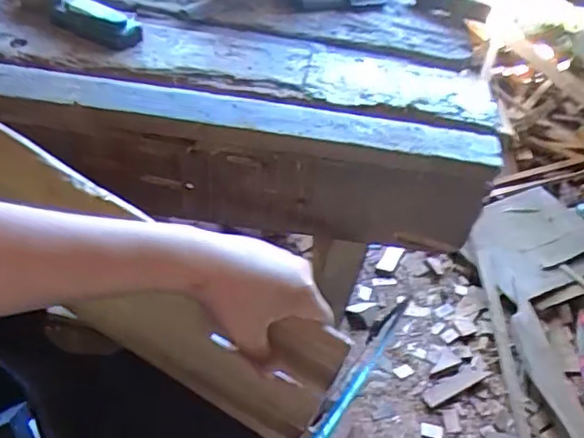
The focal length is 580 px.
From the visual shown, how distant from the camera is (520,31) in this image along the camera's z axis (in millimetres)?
2347

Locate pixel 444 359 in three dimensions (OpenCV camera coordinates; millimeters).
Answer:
(340, 314, 1299)

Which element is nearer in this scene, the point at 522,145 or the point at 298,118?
the point at 298,118

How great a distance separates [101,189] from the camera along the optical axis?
1.666ft

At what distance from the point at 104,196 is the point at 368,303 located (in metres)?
0.986

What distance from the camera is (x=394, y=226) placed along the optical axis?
686 millimetres

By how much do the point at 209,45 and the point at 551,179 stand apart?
1440 millimetres

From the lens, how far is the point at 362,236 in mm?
703

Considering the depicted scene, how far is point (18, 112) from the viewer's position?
23.52 inches

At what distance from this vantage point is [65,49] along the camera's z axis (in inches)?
25.85

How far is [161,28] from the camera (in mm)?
713

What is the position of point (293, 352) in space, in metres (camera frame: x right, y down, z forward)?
(0.001, 0.112, 0.481)

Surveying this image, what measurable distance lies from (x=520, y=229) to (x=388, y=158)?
106.9cm

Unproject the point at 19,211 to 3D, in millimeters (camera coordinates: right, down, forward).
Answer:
(-186, -5, 389)

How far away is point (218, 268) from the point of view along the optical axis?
1.360ft

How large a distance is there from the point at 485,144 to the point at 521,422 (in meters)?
0.794

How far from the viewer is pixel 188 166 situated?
24.69 inches

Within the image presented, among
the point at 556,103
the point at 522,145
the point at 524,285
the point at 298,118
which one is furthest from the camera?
the point at 556,103

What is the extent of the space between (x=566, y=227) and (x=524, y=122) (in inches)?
17.25

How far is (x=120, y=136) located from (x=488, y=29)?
1901 millimetres

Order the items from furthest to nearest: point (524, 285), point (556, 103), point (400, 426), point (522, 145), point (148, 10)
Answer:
point (556, 103), point (522, 145), point (524, 285), point (400, 426), point (148, 10)

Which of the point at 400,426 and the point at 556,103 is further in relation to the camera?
the point at 556,103
